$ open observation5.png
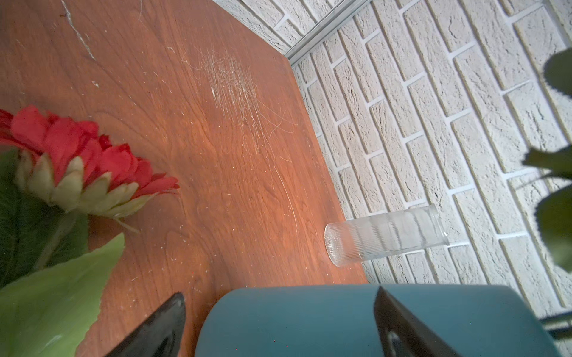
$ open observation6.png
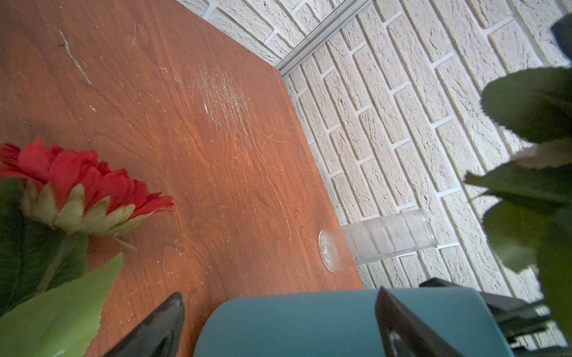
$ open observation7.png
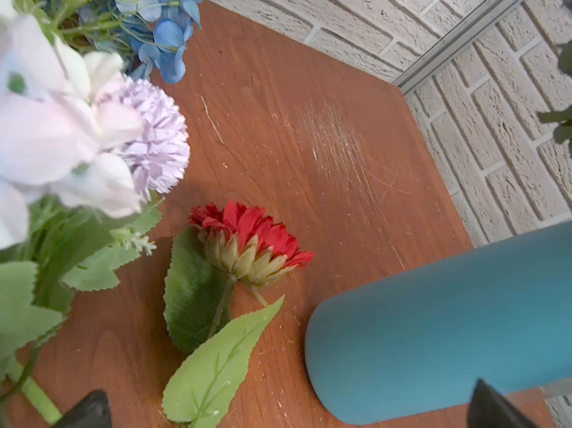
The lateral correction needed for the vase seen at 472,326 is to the right.
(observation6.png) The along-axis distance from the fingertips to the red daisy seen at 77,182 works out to 4.4 cm.
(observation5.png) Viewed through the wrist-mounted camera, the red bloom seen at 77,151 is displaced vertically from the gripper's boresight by 5.6 cm up.
